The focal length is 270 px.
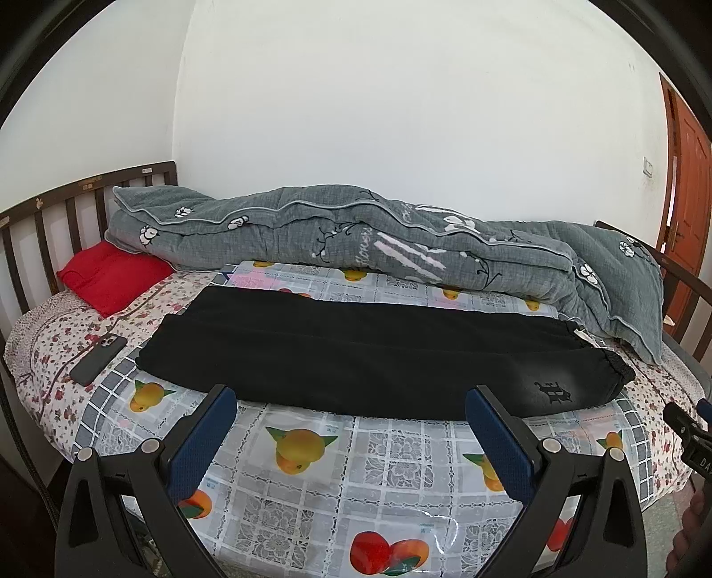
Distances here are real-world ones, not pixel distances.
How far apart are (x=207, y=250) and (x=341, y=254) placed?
1.217 ft

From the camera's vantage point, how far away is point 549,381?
0.365 m

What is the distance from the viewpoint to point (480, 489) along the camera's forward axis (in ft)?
0.785

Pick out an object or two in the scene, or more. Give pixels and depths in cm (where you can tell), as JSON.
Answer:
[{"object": "grey-and-white checked cover", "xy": [391, 471], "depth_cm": 26.6}, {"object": "grey quilt", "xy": [356, 240], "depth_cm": 65.1}, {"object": "pants", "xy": [382, 355], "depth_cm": 41.0}, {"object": "red pillow", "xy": [111, 275]}]

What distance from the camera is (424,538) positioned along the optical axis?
7.92 inches

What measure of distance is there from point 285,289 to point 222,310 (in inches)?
6.43

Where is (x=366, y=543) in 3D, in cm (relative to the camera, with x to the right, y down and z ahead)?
(1.5, 23.8, 20.1)

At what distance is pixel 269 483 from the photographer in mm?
245

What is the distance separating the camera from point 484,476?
0.827ft

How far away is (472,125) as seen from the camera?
707 mm

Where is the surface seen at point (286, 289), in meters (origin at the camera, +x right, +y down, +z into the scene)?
(-0.151, -0.046, 0.626)

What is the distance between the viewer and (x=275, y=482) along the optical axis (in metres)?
0.246

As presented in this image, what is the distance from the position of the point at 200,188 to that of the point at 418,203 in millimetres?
877

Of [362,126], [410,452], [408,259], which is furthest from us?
[362,126]

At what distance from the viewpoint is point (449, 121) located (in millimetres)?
718

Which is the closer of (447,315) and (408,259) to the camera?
(447,315)

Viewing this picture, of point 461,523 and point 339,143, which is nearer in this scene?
point 461,523

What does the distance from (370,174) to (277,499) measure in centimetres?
91.5
